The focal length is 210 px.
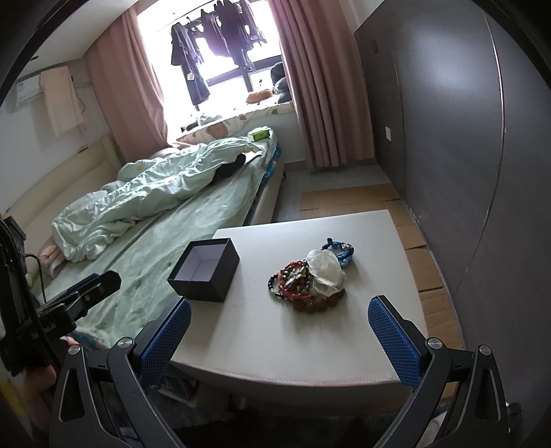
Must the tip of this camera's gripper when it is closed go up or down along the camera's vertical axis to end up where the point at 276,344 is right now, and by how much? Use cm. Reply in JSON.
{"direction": "down", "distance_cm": 11.1}

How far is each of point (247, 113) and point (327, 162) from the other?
2.584 ft

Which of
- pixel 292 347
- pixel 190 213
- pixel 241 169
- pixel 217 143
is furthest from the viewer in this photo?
pixel 217 143

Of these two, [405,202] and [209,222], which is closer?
[209,222]

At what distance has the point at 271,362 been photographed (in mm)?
246

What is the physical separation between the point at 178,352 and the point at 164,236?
42.8cm

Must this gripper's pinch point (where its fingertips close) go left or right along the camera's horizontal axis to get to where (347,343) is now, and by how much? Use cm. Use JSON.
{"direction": "right", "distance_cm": 8.8}

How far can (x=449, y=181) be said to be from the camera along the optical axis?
554 millimetres

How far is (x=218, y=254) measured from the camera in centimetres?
43.5

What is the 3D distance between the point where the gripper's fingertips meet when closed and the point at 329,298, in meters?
0.19

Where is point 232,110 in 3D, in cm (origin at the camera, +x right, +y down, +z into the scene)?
(-51.0, -141.7, 202.1)

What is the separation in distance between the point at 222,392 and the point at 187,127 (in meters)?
2.46

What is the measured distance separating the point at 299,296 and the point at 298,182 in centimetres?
145.8

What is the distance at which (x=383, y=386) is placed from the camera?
0.630ft

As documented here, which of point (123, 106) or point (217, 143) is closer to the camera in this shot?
point (217, 143)

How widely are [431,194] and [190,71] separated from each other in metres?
2.29

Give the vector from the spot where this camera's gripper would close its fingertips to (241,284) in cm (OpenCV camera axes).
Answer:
(-6.9, 4.8, 24.7)

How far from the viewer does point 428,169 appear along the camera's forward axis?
27.71 inches

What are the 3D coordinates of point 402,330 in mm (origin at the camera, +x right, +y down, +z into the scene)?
(52, 39, 72)

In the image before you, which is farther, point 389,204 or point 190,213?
point 389,204

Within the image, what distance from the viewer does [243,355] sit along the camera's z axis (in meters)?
0.26

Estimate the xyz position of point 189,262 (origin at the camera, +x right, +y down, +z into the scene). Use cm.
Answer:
(-18.5, 5.2, 41.2)

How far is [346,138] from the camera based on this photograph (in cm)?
148.5

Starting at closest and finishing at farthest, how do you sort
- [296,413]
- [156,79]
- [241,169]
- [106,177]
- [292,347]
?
[292,347], [296,413], [241,169], [156,79], [106,177]

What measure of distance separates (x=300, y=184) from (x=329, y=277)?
4.566 feet

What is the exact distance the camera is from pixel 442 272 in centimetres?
67.6

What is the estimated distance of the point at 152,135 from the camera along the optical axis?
5.242 ft
